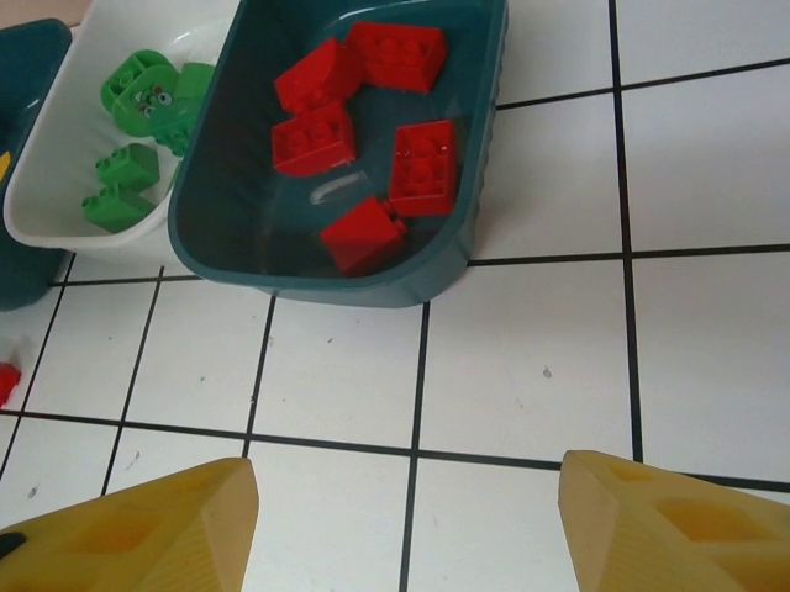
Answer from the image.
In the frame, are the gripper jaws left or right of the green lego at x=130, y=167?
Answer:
right
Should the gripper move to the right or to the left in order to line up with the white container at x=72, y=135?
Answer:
left
